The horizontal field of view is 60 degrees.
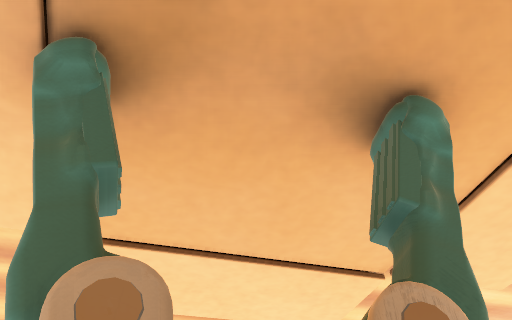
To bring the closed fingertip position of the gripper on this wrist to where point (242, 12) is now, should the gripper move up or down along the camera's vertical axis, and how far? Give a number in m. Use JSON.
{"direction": "up", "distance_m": 0.018}

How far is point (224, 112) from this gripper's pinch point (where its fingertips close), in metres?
0.009

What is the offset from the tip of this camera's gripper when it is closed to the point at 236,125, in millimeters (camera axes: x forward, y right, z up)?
(8, -4, -6)

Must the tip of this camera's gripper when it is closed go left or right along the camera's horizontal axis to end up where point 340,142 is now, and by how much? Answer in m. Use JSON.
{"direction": "right", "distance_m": 0.027}

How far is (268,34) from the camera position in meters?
0.108

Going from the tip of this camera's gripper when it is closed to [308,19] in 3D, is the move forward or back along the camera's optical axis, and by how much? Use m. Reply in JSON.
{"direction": "back", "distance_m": 0.017}

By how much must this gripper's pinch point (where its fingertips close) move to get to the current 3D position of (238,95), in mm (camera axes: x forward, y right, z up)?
(0, -4, 1)

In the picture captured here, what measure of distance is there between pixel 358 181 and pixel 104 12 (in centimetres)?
9.4

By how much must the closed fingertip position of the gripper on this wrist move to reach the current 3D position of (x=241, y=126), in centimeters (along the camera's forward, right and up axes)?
(0.8, -0.3, -0.6)

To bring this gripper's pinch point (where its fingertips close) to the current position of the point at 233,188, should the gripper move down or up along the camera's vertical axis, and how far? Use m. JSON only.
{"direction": "down", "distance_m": 0.026}

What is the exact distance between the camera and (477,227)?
17.0 cm

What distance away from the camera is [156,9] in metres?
0.102

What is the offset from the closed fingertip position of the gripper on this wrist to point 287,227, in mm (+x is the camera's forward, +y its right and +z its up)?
(49, 13, -42)

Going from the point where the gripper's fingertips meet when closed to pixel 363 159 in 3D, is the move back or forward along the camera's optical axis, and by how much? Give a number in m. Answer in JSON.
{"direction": "forward", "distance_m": 0.021}

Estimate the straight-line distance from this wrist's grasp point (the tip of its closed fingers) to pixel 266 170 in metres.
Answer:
0.031

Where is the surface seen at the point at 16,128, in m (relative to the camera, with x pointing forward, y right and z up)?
(0.125, -0.067, 0.009)

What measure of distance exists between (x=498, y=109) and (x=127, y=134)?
0.352 ft

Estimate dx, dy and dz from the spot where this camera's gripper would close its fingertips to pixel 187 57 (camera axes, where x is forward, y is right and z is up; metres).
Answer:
(-0.010, -0.016, 0.009)

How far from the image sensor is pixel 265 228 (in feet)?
0.562

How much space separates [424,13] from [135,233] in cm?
12.5
